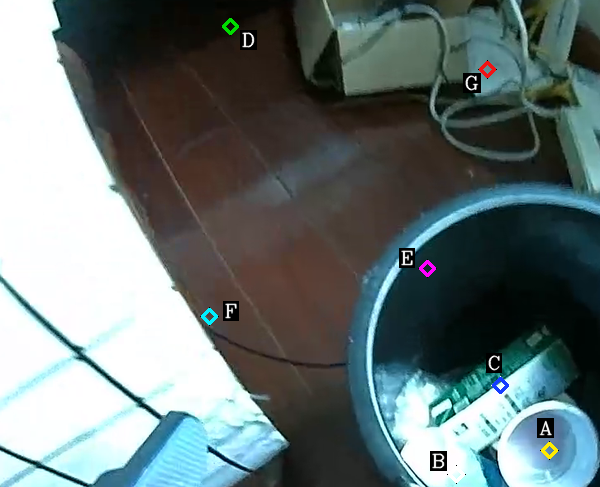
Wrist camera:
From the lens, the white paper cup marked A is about 352 millimeters away.
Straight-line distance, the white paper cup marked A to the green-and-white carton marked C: 71 millimeters.
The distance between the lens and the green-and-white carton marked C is 383 millimeters.
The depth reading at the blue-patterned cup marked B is 354 millimeters.
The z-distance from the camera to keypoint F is 567 millimeters.
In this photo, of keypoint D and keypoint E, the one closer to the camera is keypoint E.
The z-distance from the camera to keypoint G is 703 millimeters.
